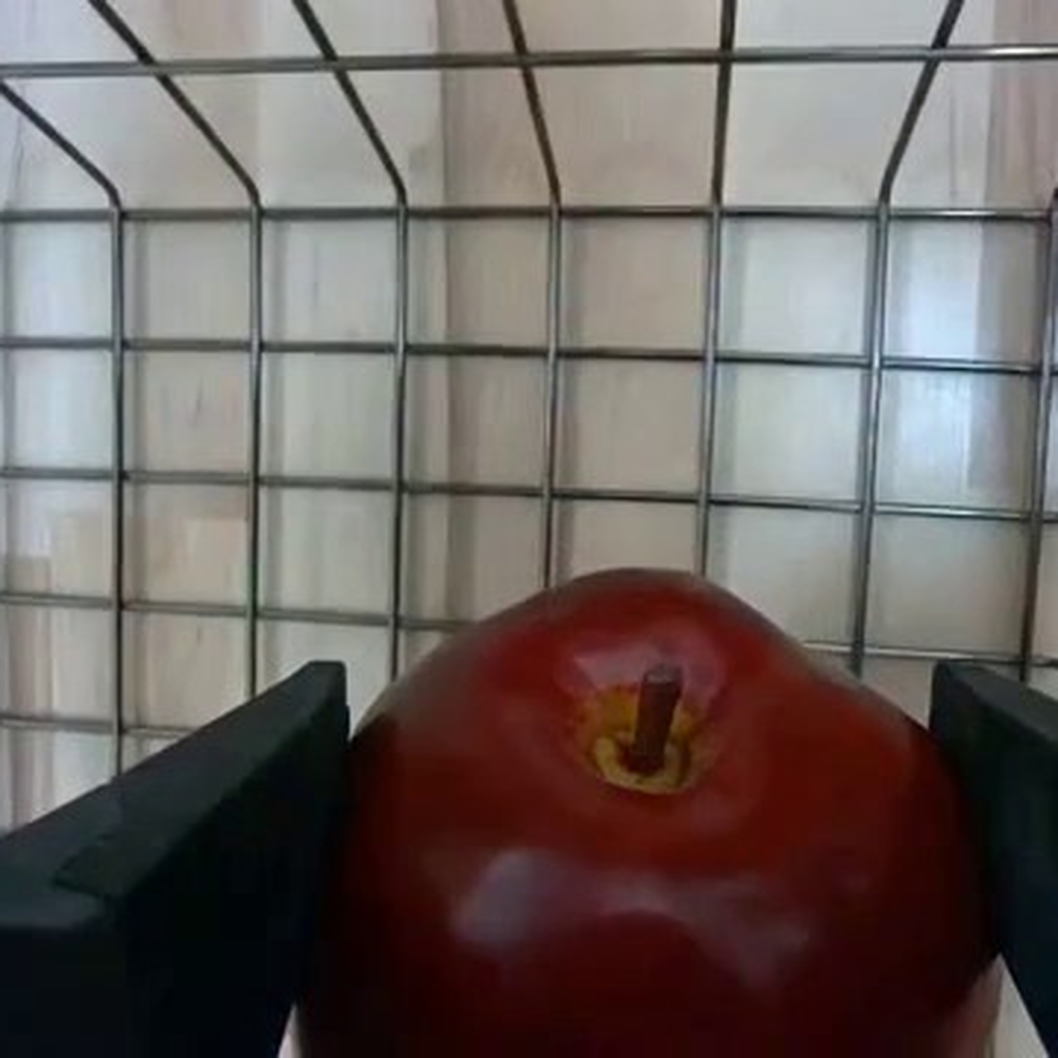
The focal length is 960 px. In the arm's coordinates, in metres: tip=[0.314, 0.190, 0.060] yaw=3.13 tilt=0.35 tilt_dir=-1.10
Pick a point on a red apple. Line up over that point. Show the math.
Red apple: pixel (662, 871)
Where the gripper would land: (646, 703)
Gap right in the picture ~ 0.004 m
Gap up in the picture ~ -0.008 m
Picture right, in the arm's axes = (cos(yaw), sin(yaw)) = (cos(3.13), sin(3.13)) = (-1.000, 0.012)
Picture up, in the arm's axes = (-sin(yaw), cos(yaw)) = (-0.012, -1.000)
Move = gap right * picture right + gap up * picture up = 0.004 * (-1.000, 0.012) + (-0.008) * (-0.012, -1.000) = (-0.004, 0.008) m
Target = tip + move = (0.314, 0.190) + (-0.004, 0.008) = (0.310, 0.198) m
Length of the move = sqrt((-0.004)**2 + 0.008**2) = 0.009 m
Lined up to begin with (within 0.02 m)? 0.009 < 0.02, so yes
